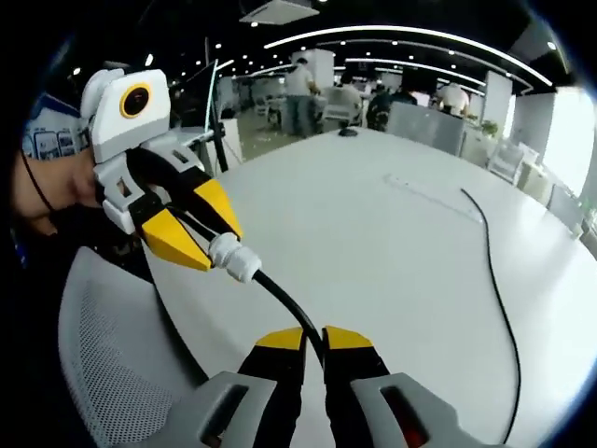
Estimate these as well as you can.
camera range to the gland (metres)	0.10
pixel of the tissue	tissue not found
